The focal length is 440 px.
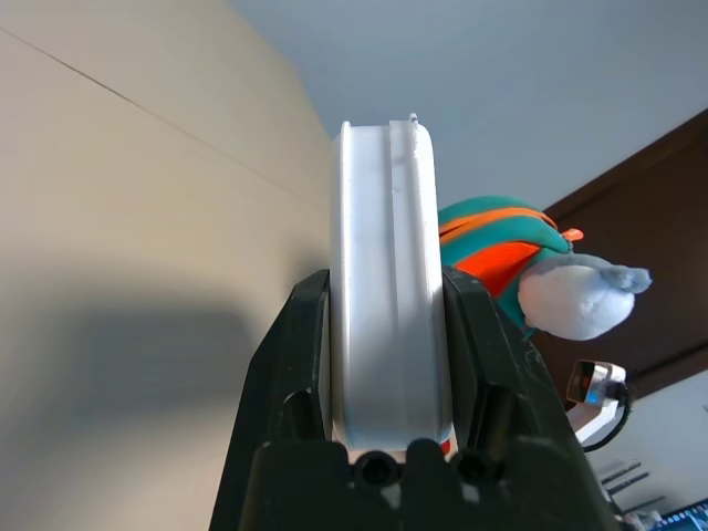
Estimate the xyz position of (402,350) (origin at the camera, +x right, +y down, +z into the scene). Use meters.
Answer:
(0.011, 0.020, 0.107)

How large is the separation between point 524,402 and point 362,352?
0.043m

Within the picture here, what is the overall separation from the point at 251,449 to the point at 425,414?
4.6 cm

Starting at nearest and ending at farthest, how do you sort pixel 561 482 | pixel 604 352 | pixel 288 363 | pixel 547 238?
pixel 561 482 < pixel 288 363 < pixel 547 238 < pixel 604 352

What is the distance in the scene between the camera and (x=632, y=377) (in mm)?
2076

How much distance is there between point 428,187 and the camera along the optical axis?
4.74 inches

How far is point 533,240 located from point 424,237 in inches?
11.99

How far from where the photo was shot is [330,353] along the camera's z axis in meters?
0.110

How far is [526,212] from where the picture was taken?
0.399 m

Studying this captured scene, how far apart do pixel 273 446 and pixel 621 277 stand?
324 millimetres

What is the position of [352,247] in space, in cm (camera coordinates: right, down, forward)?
(-0.1, -0.6, 11.5)

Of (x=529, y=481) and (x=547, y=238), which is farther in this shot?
(x=547, y=238)

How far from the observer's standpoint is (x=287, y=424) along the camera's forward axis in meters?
0.076

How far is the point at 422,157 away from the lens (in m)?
0.122

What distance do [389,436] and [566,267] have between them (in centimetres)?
30.2

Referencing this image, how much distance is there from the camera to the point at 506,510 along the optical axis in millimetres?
56

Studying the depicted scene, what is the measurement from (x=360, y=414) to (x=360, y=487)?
43 millimetres

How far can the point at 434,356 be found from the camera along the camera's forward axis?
106 millimetres

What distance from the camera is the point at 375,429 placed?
102 millimetres

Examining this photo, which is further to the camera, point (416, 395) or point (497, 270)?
point (497, 270)

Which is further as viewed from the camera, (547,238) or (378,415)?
(547,238)

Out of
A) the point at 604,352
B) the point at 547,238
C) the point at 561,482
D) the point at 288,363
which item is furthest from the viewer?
the point at 604,352

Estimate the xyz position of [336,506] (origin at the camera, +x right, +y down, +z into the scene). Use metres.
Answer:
(-0.002, 0.032, 0.058)
